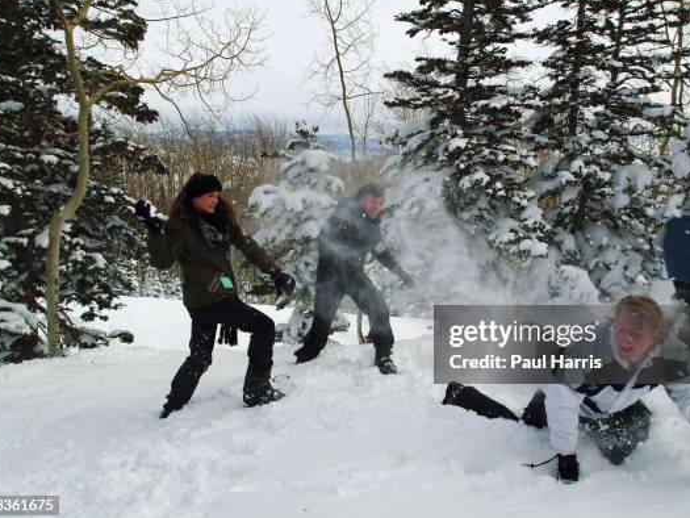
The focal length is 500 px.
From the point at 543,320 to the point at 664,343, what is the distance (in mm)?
1750

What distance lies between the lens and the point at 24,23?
31.4 feet

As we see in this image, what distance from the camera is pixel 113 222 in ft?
35.9

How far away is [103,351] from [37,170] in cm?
380

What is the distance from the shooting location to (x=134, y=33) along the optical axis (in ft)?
30.7

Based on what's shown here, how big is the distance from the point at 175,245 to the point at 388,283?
258 inches

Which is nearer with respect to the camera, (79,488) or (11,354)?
(79,488)

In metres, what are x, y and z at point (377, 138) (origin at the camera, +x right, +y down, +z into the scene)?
(0.76, -2.78, 11.41)

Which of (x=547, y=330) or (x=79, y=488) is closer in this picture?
(x=79, y=488)

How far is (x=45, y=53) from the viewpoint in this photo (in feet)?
32.3

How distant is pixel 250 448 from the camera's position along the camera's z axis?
3.74 m

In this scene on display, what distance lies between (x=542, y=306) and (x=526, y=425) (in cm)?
208

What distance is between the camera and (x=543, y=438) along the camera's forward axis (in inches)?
141

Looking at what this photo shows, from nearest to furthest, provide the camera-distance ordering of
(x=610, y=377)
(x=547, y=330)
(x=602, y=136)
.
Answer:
(x=610, y=377) → (x=547, y=330) → (x=602, y=136)

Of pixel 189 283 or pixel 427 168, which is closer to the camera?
pixel 189 283

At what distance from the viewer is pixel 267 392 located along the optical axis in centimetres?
451

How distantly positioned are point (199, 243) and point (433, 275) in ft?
20.1

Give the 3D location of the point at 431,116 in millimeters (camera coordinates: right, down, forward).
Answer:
(1761, -2893, 9986)

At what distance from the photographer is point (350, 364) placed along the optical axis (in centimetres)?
548

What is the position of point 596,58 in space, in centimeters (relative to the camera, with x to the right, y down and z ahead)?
(487, -389, 944)

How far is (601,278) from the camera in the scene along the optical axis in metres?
9.61

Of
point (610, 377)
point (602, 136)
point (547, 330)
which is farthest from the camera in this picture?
point (602, 136)

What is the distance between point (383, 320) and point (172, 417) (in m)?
2.22
